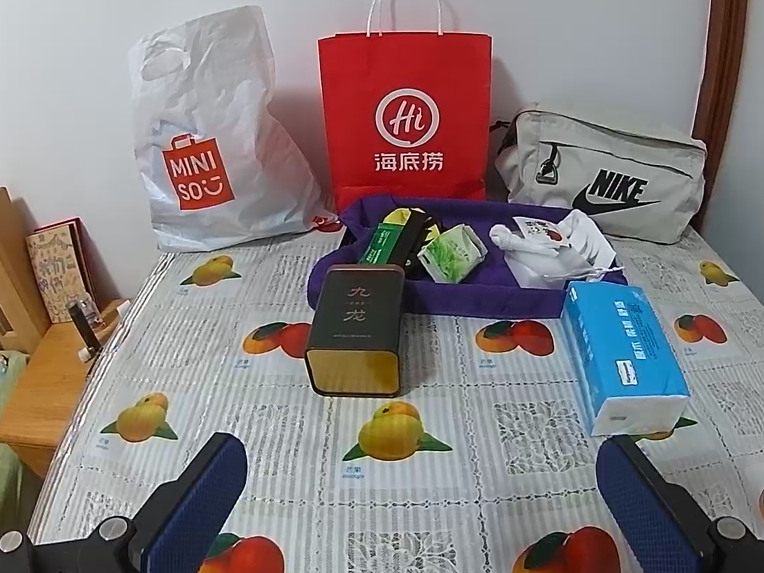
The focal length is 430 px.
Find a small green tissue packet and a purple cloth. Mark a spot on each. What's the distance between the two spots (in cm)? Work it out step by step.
Small green tissue packet: at (457, 249), depth ≈ 49.2 cm
Purple cloth: at (492, 293), depth ≈ 44.8 cm
Difference in the image plane ≈ 6.3 cm
Depth difference = 49.2 - 44.8 = 4.4 cm
Straight-line distance = √(difference in the image plane² + depth difference²) = √(6.3² + 4.4²) = 7.7 cm
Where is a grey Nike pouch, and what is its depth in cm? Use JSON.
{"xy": [634, 177], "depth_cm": 56.4}
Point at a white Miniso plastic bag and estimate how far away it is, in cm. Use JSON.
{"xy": [226, 177], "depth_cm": 47.2}
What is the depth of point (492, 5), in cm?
53.9
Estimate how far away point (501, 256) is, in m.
0.552
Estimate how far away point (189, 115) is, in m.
0.412
